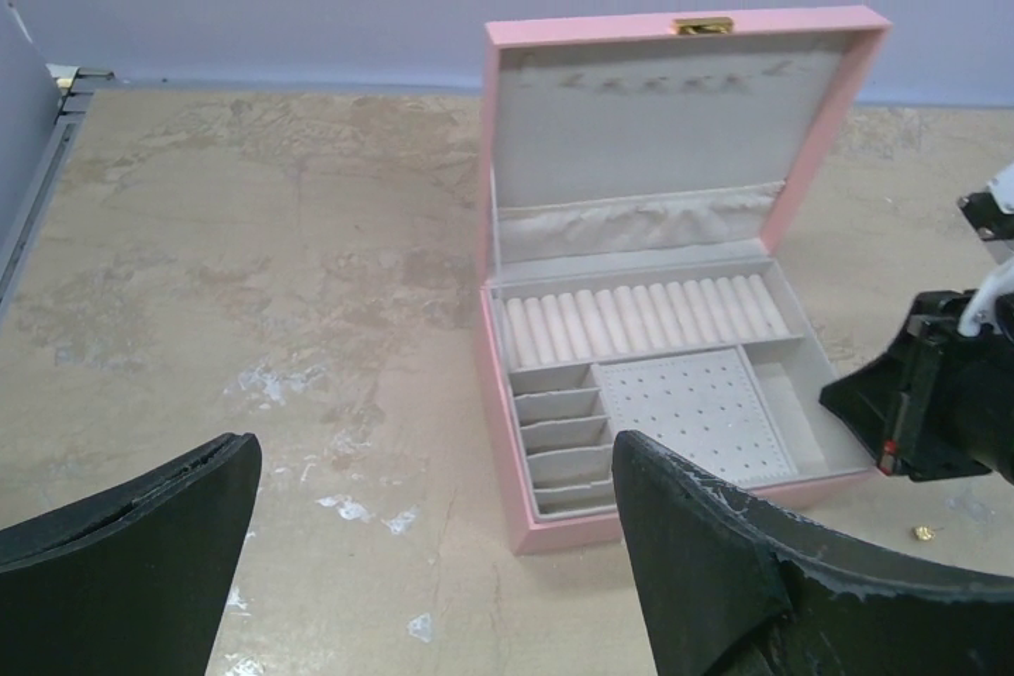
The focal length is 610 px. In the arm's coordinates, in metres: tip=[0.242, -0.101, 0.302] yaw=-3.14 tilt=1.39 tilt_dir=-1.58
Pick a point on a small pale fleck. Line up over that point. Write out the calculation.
Small pale fleck: at (420, 626)
Where the gripper would land: (427, 618)
Offset right in the picture ≈ -0.005 m
Offset up in the picture ≈ -0.004 m
Picture right, in the arm's axes = (cos(yaw), sin(yaw)) = (cos(-3.14), sin(-3.14)) = (-1.000, -0.002)
Picture up, in the arm's axes = (-sin(yaw), cos(yaw)) = (0.002, -1.000)
Move = offset right × picture right + offset up × picture up = -0.005 × (-1.000, -0.002) + (-0.004) × (0.002, -1.000) = (0.005, 0.004) m
New position = tip + move = (0.242, -0.101) + (0.005, 0.004) = (0.247, -0.097) m
Length of the move = √(0.005² + 0.004²) = 0.006 m
Already lined up (within 0.02 m)? 0.006 < 0.02, so yes
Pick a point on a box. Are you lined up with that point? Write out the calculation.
Box: at (661, 116)
Where the gripper would land: (427, 618)
Offset right in the picture ≈ 0.128 m
Offset up in the picture ≈ 0.250 m
Picture right, in the arm's axes = (cos(yaw), sin(yaw)) = (cos(-3.14), sin(-3.14)) = (-1.000, -0.002)
Picture up, in the arm's axes = (-sin(yaw), cos(yaw)) = (0.002, -1.000)
Move = offset right × picture right + offset up × picture up = 0.128 × (-1.000, -0.002) + 0.250 × (0.002, -1.000) = (-0.128, -0.250) m
New position = tip + move = (0.242, -0.101) + (-0.128, -0.250) = (0.114, -0.351) m
Length of the move = √((-0.128)² + (-0.250)²) = 0.281 m
Lined up (within 0.02 m)? 0.281 ≥ 0.02, so no
